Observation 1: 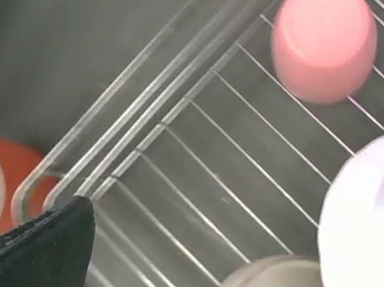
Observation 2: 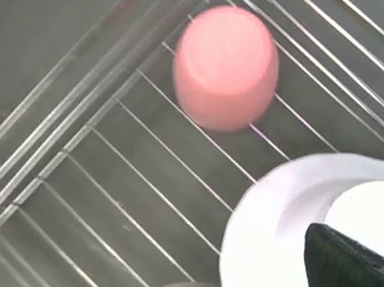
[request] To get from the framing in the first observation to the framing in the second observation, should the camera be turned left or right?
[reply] Right
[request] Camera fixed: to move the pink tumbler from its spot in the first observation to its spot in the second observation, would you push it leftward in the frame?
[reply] Yes
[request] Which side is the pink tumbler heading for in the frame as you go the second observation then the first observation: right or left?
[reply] Right
